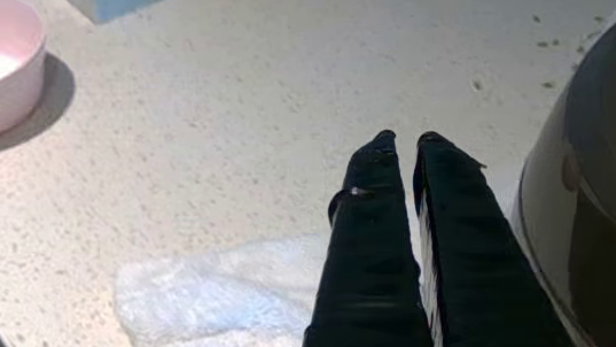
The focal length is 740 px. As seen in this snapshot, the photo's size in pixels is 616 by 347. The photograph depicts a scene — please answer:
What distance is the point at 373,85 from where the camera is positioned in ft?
1.63

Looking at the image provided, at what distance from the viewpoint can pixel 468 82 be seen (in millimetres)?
495

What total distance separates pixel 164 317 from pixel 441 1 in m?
0.34

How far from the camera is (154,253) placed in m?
0.40

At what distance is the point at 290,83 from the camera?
498 millimetres

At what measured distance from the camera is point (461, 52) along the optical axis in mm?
520

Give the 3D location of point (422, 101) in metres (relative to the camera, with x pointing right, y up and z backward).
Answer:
(0.076, 0.046, -0.482)

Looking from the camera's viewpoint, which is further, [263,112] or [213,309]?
[263,112]

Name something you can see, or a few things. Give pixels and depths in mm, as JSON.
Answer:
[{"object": "pale speckled stone countertop", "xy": [264, 76], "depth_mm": 503}, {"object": "crumpled white towel", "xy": [209, 328], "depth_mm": 355}]

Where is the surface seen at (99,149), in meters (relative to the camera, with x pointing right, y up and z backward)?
(-0.127, 0.014, -0.458)

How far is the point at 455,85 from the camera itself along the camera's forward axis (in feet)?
1.62

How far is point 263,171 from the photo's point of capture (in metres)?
0.44

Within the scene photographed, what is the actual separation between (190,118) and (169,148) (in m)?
0.03

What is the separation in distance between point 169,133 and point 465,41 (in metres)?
0.22

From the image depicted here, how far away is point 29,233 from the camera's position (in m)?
0.41

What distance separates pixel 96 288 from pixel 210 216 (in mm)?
72
